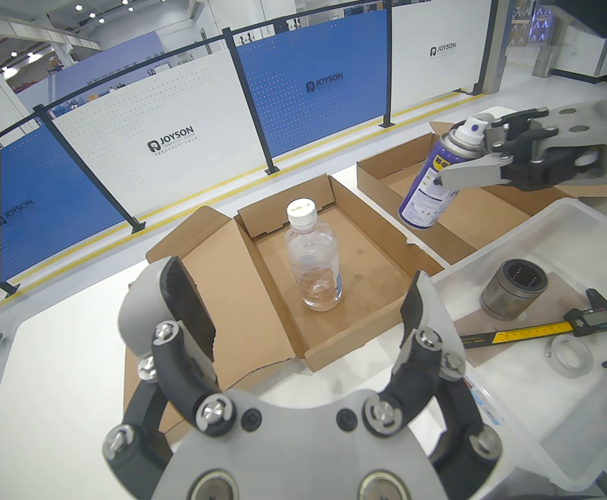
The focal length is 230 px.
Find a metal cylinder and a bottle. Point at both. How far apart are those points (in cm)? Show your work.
Metal cylinder: pixel (500, 297), depth ≈ 26.9 cm
Bottle: pixel (310, 240), depth ≈ 25.1 cm
Offset across the image ≈ 24.6 cm
Depth offset = 26.9 - 25.1 = 1.8 cm
Total distance = √(offset across the image² + depth offset²) = √(24.6² + 1.8²) = 24.7 cm
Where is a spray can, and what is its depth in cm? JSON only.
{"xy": [427, 200], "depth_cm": 22.7}
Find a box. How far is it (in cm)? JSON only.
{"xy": [237, 263], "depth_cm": 37.4}
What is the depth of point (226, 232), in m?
0.434
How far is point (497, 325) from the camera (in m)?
0.288
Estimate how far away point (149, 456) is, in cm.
5.9
